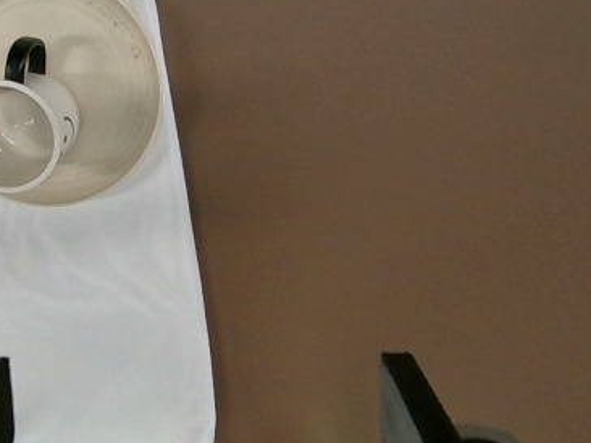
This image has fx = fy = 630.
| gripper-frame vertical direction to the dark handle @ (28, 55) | up |
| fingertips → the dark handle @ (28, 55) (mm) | 422 |
